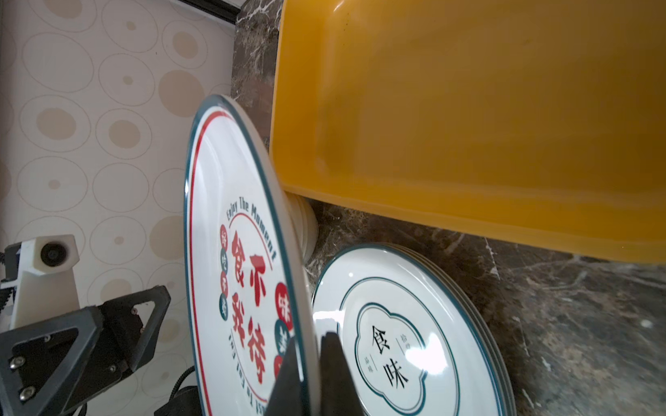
[INFO] camera range to the spot at [582, 363]: 18 cm.
[INFO] camera range to the spot at [587, 204]: 17 cm.
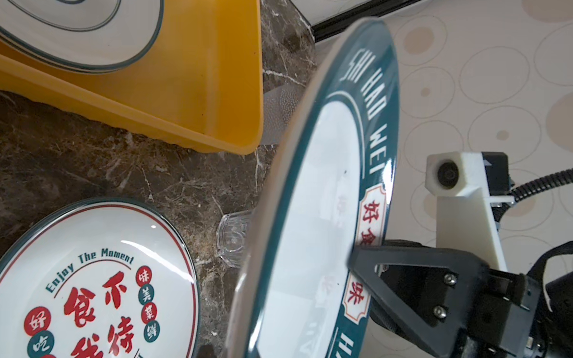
[INFO] camera range to the spot at [182, 23]: 38 cm.
[INFO] camera range to the spot at [184, 32]: 38 cm.
